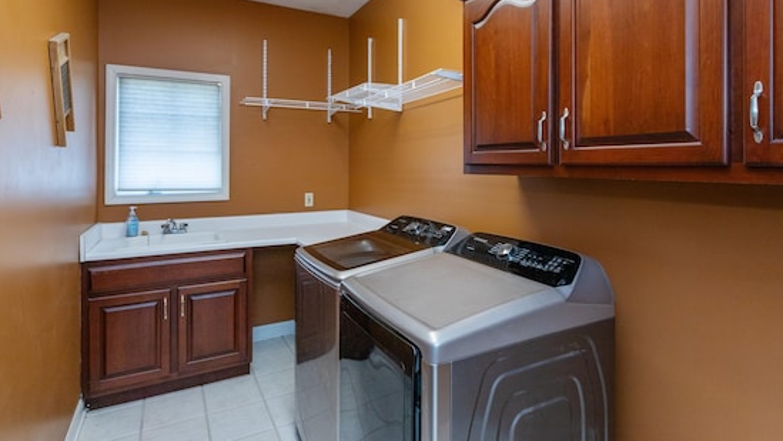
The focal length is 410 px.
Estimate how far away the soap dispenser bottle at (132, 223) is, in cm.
272.7
